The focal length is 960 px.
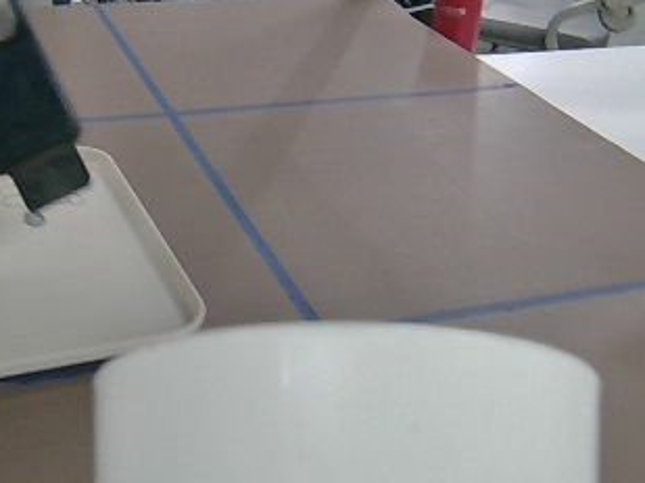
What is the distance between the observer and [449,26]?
4.367 feet

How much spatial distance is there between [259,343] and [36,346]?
51.5cm

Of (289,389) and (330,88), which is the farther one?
(330,88)

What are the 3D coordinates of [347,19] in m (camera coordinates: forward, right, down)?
(1.278, 0.031, -0.287)

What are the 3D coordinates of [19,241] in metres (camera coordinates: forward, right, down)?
(0.702, -0.224, 0.000)

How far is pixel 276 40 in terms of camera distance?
3.889 feet

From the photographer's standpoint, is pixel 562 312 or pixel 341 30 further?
pixel 341 30

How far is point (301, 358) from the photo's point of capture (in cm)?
10.7

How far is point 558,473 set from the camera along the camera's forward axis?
0.11 meters

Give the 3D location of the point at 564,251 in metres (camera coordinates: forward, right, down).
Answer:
(0.762, 0.186, 0.009)

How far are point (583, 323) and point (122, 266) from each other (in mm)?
323

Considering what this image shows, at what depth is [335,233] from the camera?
759 mm

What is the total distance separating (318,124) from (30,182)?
0.64 m

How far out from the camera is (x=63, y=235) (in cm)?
71.7

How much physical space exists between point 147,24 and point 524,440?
3.812ft

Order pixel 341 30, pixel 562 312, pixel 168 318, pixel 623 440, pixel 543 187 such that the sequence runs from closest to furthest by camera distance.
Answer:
pixel 623 440, pixel 168 318, pixel 562 312, pixel 543 187, pixel 341 30

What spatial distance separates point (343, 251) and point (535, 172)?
9.73 inches

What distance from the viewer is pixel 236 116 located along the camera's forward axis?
957mm

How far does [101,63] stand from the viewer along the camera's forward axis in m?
1.06

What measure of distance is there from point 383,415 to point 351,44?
1114mm

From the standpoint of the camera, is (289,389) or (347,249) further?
(347,249)

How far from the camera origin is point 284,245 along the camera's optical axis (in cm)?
73.2

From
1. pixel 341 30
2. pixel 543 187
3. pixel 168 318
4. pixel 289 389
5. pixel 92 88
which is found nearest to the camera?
pixel 289 389
